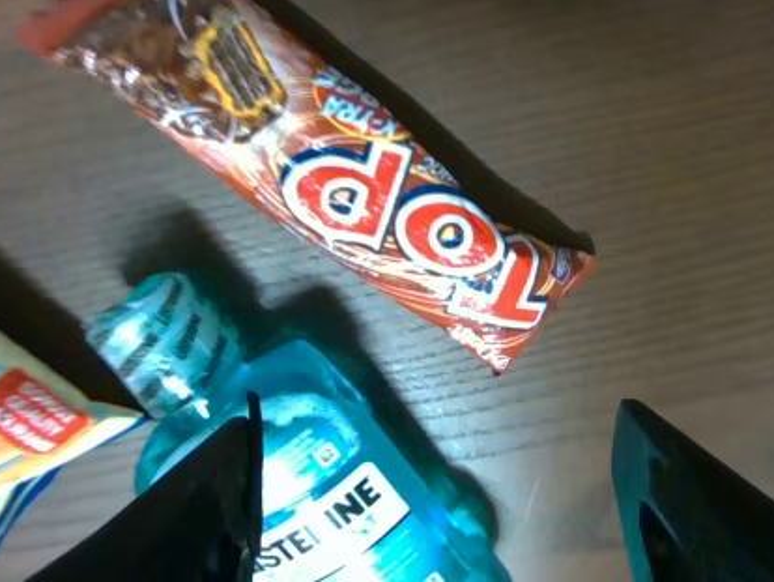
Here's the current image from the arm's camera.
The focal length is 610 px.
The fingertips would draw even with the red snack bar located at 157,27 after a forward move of four inches.
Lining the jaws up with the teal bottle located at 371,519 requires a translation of one inch to the left and three inches down.
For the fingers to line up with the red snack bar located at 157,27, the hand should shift three inches to the left.
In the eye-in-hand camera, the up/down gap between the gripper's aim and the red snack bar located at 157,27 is two inches up.
